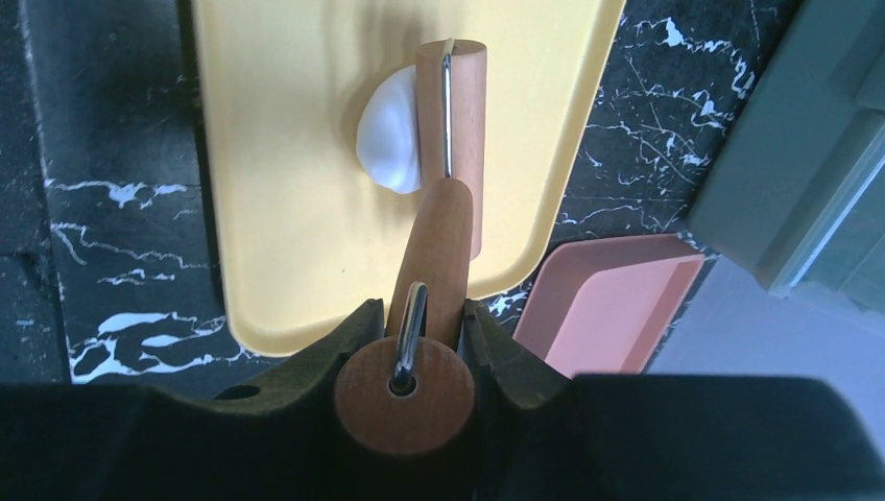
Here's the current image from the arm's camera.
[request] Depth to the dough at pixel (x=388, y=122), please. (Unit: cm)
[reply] Approx. 19.5 centimetres
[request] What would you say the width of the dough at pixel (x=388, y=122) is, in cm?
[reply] Approx. 2.7 centimetres
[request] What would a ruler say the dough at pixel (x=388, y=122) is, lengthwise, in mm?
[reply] Approx. 47 millimetres
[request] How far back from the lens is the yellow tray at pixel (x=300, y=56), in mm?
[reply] Approx. 184 millimetres
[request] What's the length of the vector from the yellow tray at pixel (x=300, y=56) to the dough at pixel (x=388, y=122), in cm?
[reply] Approx. 4.4 centimetres
